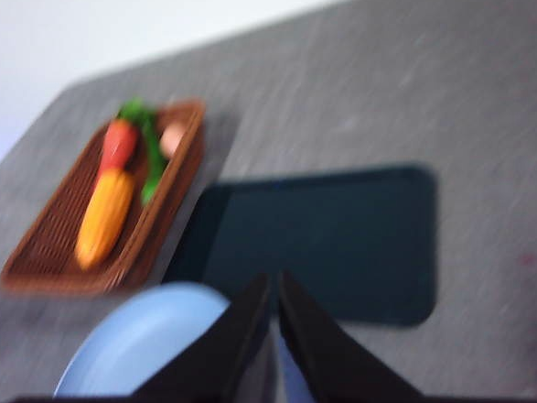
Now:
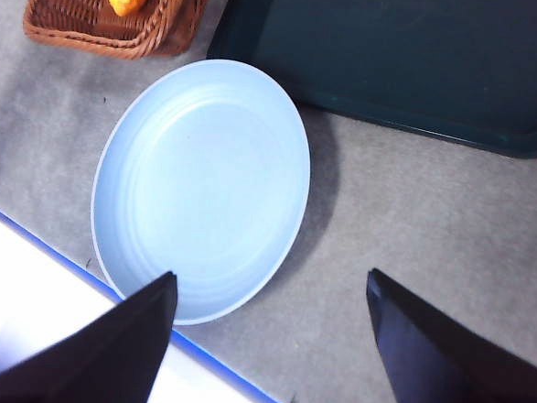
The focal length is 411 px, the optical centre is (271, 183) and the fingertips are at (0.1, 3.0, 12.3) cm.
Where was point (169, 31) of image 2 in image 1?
[129, 271]
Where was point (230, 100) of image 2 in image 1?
[180, 316]
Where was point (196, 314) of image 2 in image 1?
out of view
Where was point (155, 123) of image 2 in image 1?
[111, 347]
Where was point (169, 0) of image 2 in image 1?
[132, 246]
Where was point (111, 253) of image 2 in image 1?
out of view
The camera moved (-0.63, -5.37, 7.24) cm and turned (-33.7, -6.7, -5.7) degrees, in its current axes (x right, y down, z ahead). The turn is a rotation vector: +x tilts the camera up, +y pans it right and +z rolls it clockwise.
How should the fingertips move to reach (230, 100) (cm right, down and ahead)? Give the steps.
In image 1: (180, 316)
Lens distortion: small
Corrected for the turn = (180, 316) rotated by (33.7, 6.7, 5.7) degrees = (231, 60)
Parallax in y = 60 - 100 = -40 px
Pixels from centre = 60 - 183 = -123 px
Depth = (focal length * move down - pixels from centre * move ahead) / parallax = (411 * (-5.37) - (-123) * 7.24) / (-40) = (-2207.07 - (-890.52)) / (-40) = -1316.55 / (-40) = 32.9 cm
Right of the camera = (x - centre x) * depth / focal length = (230 - 271) * 32.9 / 411 = -3.3 cm
Down from the camera = (y - centre y) * depth / focal length = (100 - 183) * 32.9 / 411 = -6.6 cm
Offset = (right, down, depth) - fingertips = (-3.3, -6.6, 32.9) - (0.1, 3.0, 12.3) = (-3.4, -9.6, 20.6) cm
Would closing now pinch that exact spot? no
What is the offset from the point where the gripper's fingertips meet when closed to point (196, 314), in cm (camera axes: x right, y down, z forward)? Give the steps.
In image 1: out of view, so can't triangulate
Estimated depth ~ 27.2 cm
Right of the camera = (x - centre x) * depth / focal length = (196 - 271) * 27.2 / 411 = -5.0 cm
Down from the camera = (y - centre y) * depth / focal length = (314 - 183) * 27.2 / 411 = 8.7 cm
Offset = (right, down, depth) - fingertips = (-5.0, 8.7, 27.2) - (0.1, 3.0, 12.3) = (-5.1, 5.7, 14.9) cm
Would closing now pinch that exact spot? no
